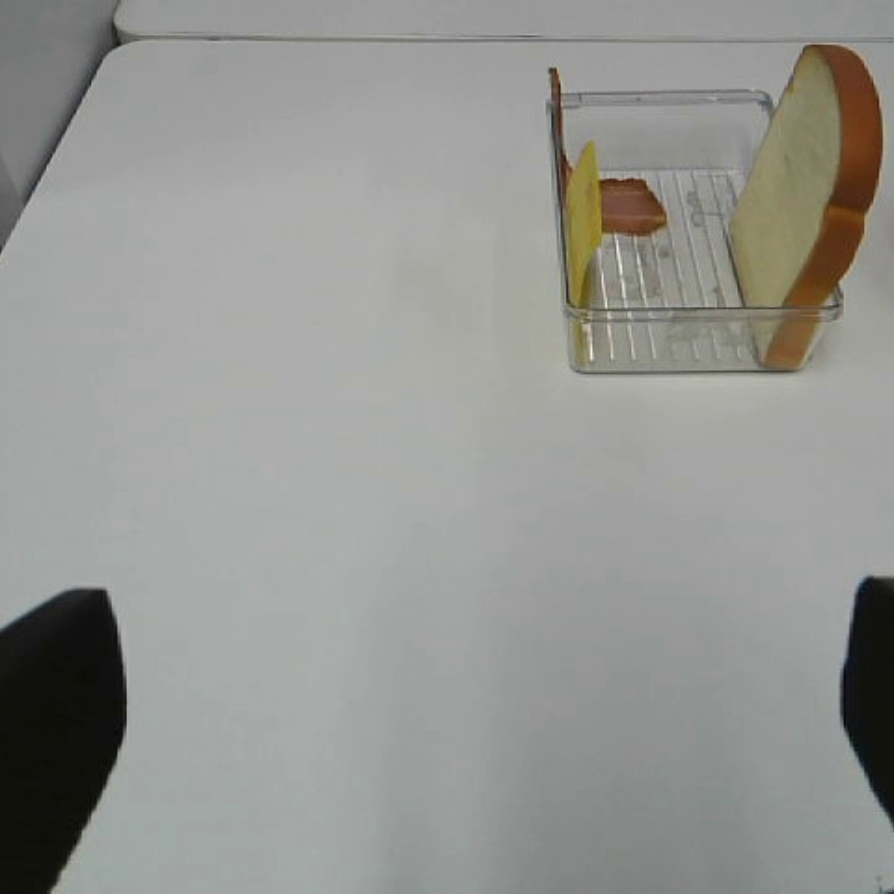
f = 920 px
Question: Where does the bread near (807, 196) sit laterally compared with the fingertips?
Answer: 15.6cm to the right

